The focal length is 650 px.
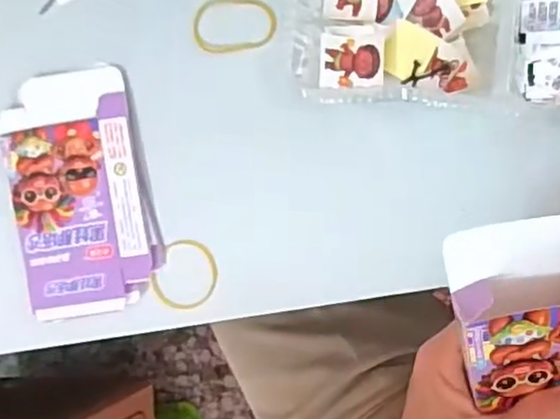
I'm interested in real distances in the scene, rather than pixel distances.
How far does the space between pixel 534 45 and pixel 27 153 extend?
1.048 feet

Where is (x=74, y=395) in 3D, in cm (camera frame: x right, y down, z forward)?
(-32.9, 31.3, 116.5)

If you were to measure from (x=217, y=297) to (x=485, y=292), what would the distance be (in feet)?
0.721

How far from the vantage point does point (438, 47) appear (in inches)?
14.67

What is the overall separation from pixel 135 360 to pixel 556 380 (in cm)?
99.8

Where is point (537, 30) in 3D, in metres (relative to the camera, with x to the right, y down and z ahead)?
(0.147, -0.103, 0.359)

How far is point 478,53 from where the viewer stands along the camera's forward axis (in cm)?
37.1

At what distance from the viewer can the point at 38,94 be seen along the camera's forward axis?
456 millimetres

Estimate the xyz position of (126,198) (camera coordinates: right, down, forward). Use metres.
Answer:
(-0.090, -0.005, 0.440)

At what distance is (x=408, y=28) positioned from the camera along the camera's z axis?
37.5 centimetres

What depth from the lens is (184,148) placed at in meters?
0.431

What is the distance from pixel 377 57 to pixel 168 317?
20.9 centimetres

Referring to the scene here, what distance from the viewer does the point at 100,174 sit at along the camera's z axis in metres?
0.444

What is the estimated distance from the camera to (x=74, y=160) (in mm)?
450

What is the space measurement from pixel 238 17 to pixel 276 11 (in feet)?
0.079

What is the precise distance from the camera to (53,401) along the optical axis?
1.174 m

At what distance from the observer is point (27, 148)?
0.459 meters

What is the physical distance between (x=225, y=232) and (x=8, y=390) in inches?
35.09

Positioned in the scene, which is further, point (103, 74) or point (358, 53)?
point (103, 74)
